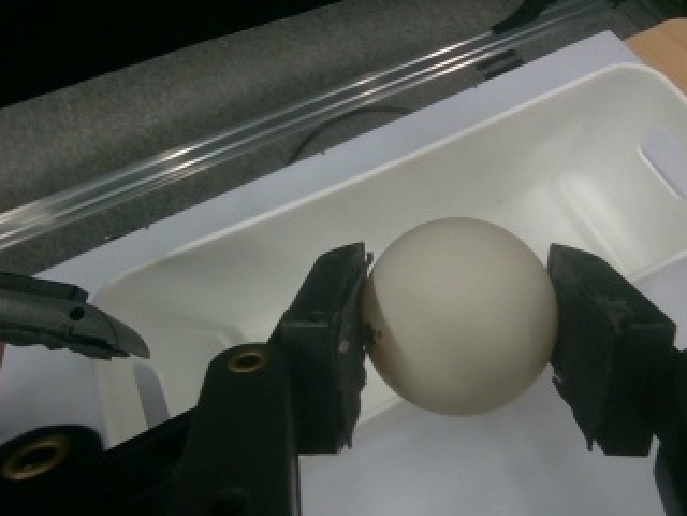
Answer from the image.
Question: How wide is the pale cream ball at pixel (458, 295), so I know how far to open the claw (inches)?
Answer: roughly 1.5 in

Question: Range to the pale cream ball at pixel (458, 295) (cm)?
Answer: roughly 8.4 cm

